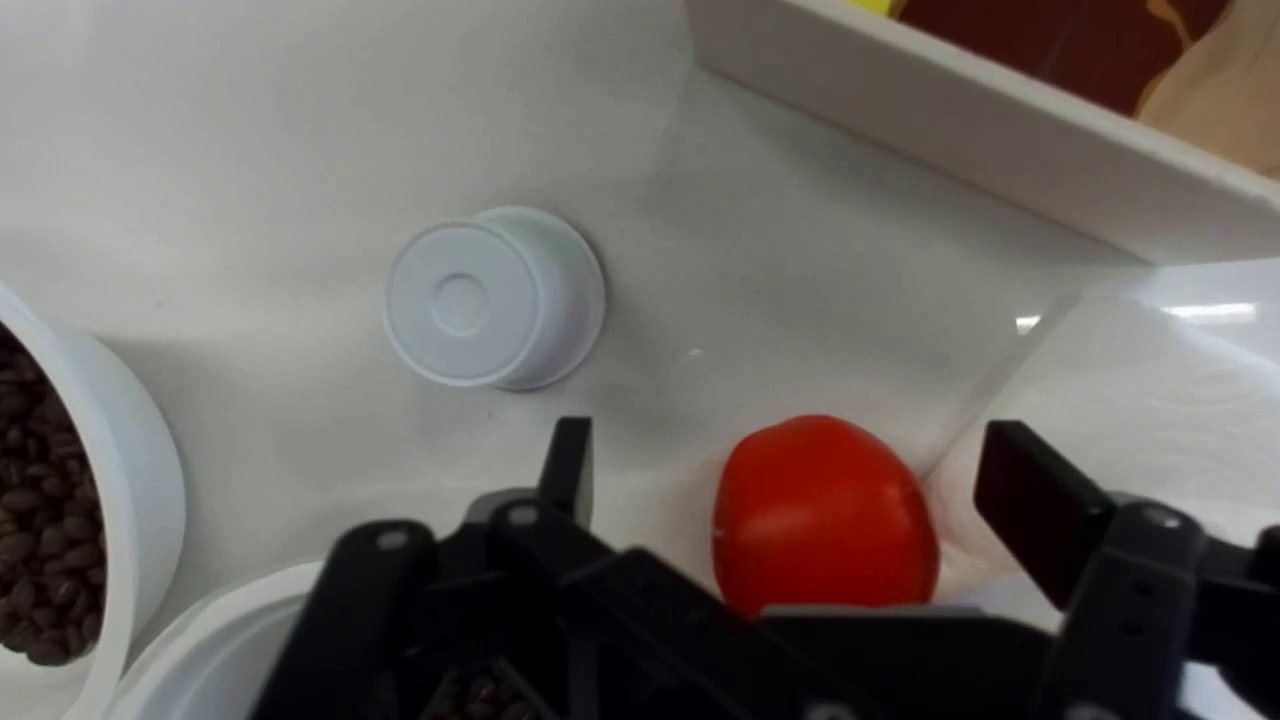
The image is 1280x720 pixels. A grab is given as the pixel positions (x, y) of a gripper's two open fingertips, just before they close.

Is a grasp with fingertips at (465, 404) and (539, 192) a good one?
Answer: Yes

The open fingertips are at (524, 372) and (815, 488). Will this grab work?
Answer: No

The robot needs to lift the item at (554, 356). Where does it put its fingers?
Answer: [[505, 415], [526, 189]]

